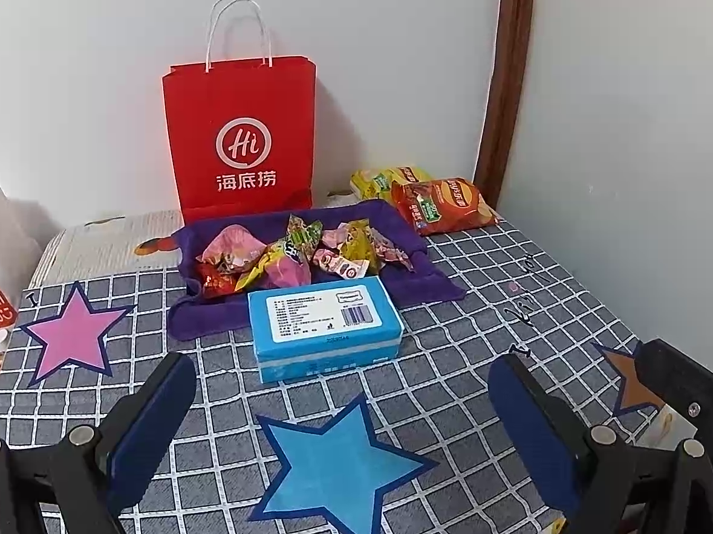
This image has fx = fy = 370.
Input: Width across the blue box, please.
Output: 99 millimetres
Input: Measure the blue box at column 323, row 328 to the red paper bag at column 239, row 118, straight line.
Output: 335 millimetres
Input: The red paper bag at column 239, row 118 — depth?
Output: 509 millimetres
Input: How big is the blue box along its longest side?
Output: 157 millimetres
